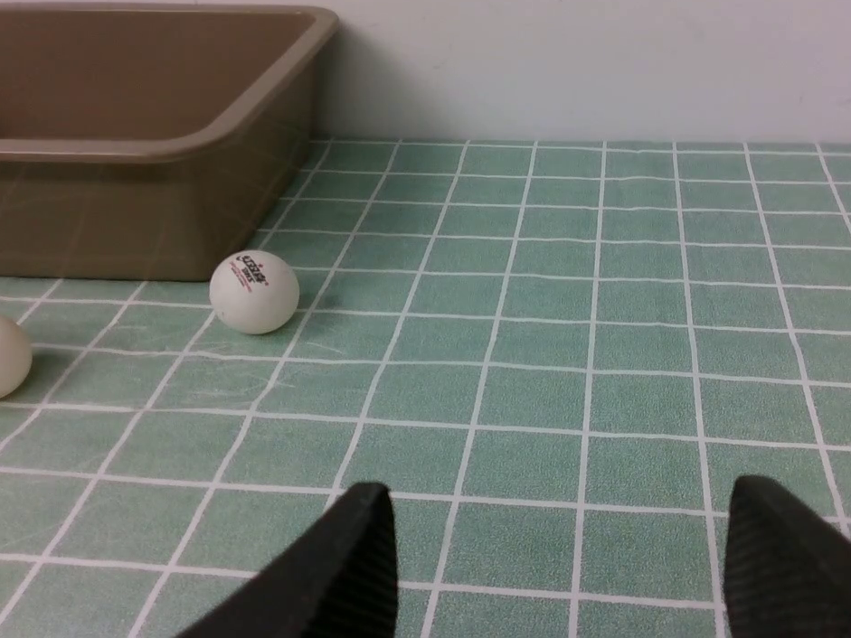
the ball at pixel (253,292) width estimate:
3.9 centimetres
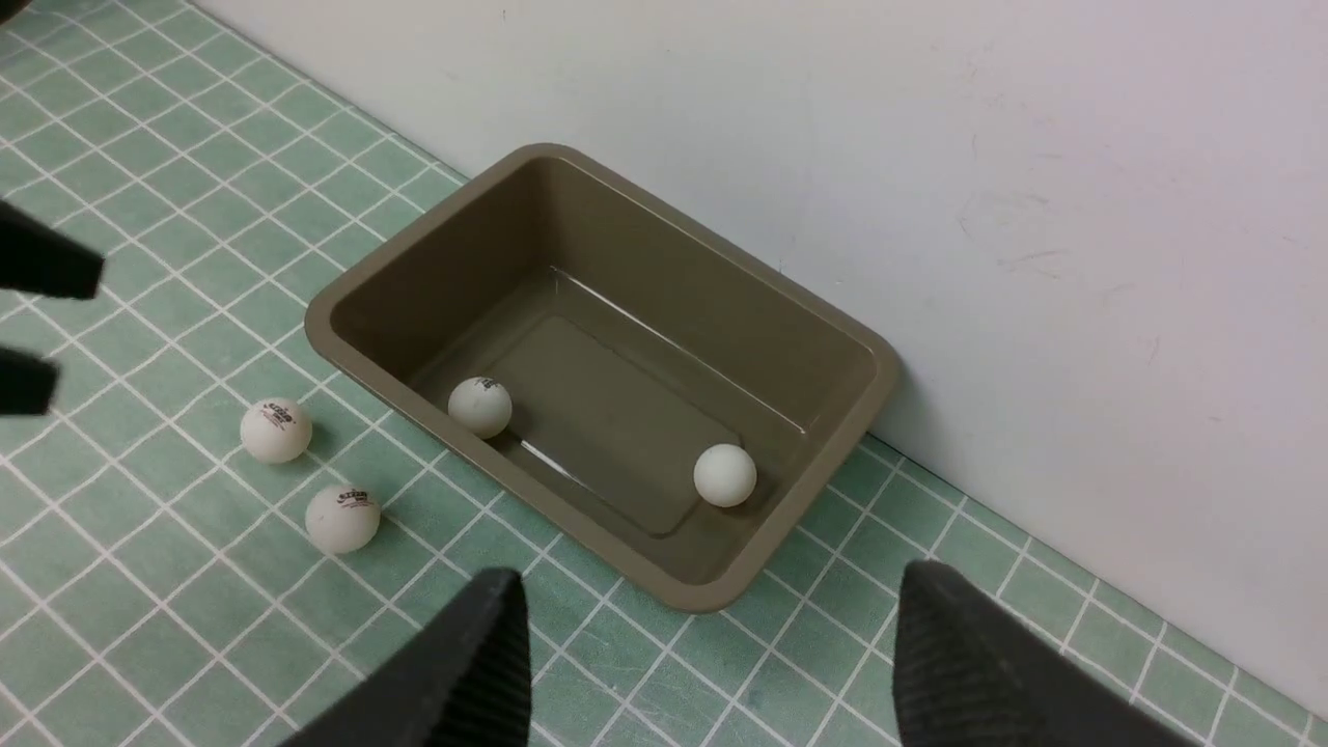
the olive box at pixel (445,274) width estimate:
30.5 centimetres
